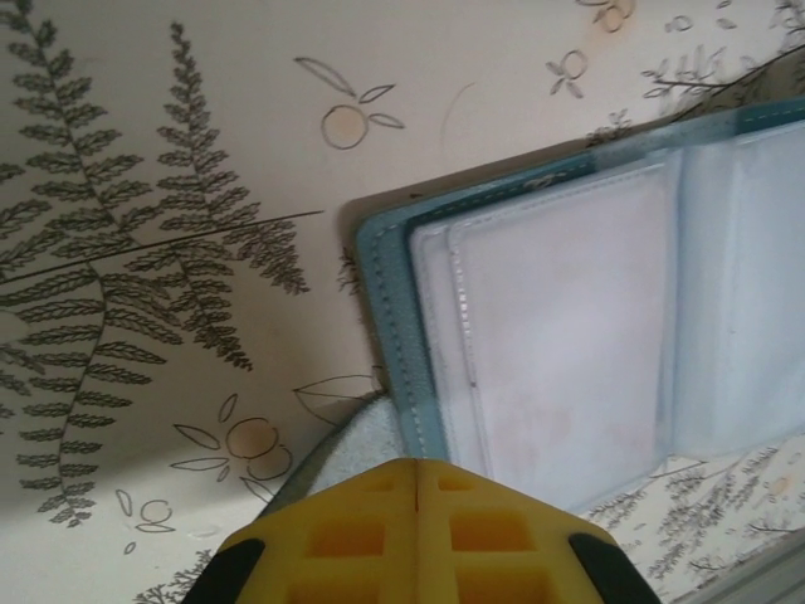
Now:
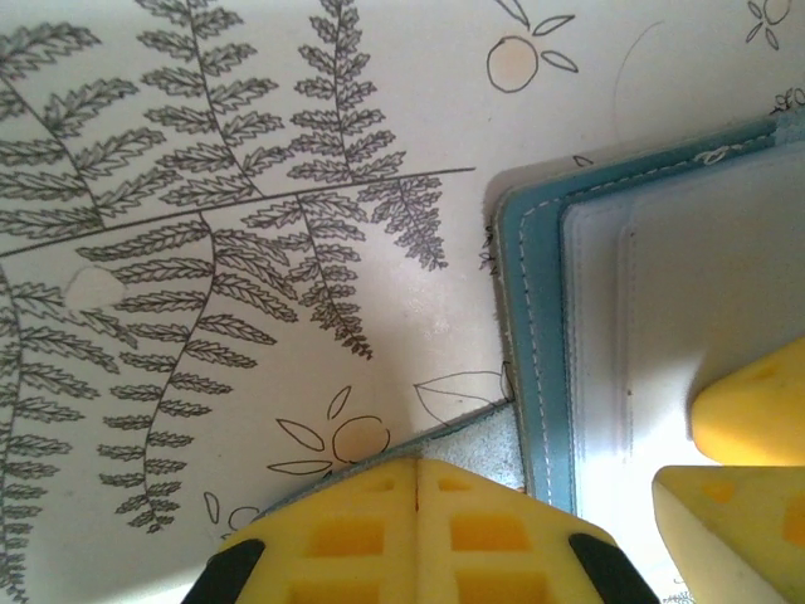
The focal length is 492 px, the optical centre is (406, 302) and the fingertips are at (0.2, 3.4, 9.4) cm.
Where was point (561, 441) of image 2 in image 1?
[432, 422]
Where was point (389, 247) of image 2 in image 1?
[255, 279]
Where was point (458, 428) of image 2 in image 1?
[344, 421]
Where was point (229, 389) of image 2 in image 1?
[129, 402]
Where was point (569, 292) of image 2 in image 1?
[422, 298]
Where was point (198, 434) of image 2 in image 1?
[105, 441]
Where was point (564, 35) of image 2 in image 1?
[387, 101]
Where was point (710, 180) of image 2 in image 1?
[537, 203]
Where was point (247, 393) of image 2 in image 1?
[145, 404]
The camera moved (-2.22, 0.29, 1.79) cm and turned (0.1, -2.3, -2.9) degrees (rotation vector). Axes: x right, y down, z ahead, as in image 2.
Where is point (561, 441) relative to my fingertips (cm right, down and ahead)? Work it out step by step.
In image 1: (432, 422)
Lens distortion: small
Corrected for the turn = (432, 422) rotated by (-0.1, 2.3, 2.9) degrees = (446, 425)
Shift in x = 446 - 561 = -115 px
Pixels from centre = 446 - 406 = 40 px
Depth = (focal length × move right - pixels from centre × move ahead) / shift = (492 × (-2.22) - 40 × 1.79) / (-115) = (-1092.24 - 71.6) / (-115) = -1163.84 / (-115) = 10.1 cm
Right of the camera = (x - centre x) × depth / focal length = (561 - 406) × 10.1 / 492 = 3.2 cm
Down from the camera = (y - centre y) × depth / focal length = (441 - 302) × 10.1 / 492 = 2.9 cm
Offset = (right, down, depth) - fingertips = (3.2, 2.9, 10.1) - (0.2, 3.4, 9.4) = (3.0, -0.5, 0.7) cm
Between the fingers? maybe
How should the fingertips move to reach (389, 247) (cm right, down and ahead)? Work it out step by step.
In image 1: (255, 279)
Lens distortion: small
Corrected for the turn = (255, 279) rotated by (-0.1, 2.3, 2.9) degrees = (278, 273)
Shift in x = 278 - 389 = -111 px
Pixels from centre = 278 - 406 = -128 px
Depth = (focal length × move right - pixels from centre × move ahead) / shift = (492 × (-2.22) - (-128) × 1.79) / (-111) = (-1092.24 - (-229.12)) / (-111) = -863.12 / (-111) = 7.8 cm
Right of the camera = (x - centre x) × depth / focal length = (389 - 406) × 7.8 / 492 = -0.3 cm
Down from the camera = (y - centre y) × depth / focal length = (247 - 302) × 7.8 / 492 = -0.9 cm
Offset = (right, down, depth) - fingertips = (-0.3, -0.9, 7.8) - (0.2, 3.4, 9.4) = (-0.5, -4.3, -1.6) cm
Between the fingers? no
